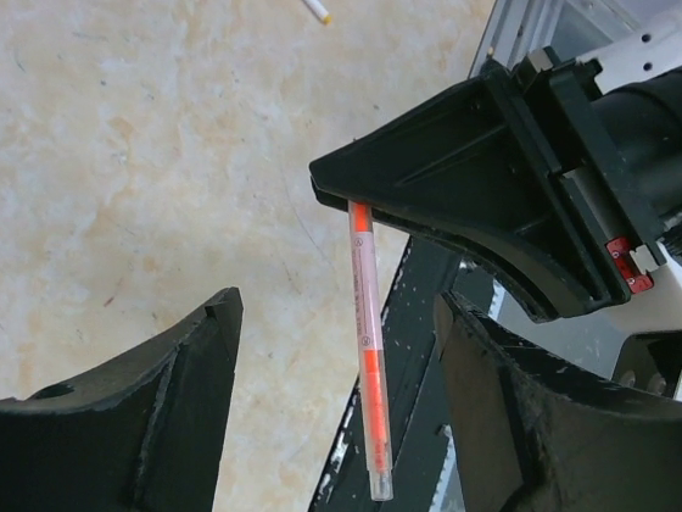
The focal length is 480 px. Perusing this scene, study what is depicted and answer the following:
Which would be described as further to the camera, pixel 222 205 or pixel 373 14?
pixel 373 14

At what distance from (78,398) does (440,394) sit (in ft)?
1.447

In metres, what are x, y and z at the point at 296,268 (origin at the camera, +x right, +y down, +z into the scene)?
(-0.040, 0.011, 0.429)

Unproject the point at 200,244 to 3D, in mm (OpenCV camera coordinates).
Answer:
(-117, -10, 396)

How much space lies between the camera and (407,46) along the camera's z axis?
49.9 centimetres

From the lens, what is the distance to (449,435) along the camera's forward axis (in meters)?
0.473

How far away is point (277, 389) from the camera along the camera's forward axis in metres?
0.413

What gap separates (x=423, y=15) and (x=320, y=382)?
0.400 metres

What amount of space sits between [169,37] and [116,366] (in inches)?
15.26

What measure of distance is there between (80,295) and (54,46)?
195 mm

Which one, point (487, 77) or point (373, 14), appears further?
point (373, 14)

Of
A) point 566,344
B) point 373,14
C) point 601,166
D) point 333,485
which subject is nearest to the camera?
point 601,166

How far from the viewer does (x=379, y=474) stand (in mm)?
177

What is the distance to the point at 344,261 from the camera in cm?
44.9

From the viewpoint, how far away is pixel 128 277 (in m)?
0.371

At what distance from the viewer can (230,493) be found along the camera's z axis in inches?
15.36

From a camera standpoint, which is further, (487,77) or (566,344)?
(566,344)

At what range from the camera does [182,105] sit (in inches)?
15.67

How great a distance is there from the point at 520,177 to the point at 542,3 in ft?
1.720

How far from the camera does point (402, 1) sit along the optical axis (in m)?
0.502

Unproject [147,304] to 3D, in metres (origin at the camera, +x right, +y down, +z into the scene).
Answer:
(-0.153, 0.038, 0.375)

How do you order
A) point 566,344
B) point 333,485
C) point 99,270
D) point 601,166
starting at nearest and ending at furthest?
point 601,166 → point 99,270 → point 333,485 → point 566,344

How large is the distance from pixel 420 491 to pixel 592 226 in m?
0.371
